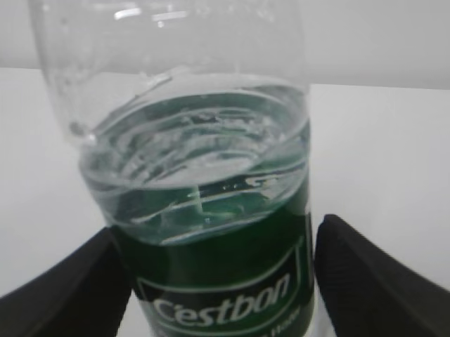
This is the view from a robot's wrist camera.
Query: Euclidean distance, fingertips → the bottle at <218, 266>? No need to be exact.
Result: 5 cm, roughly.
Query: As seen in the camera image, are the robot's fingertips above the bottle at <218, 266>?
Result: Yes.
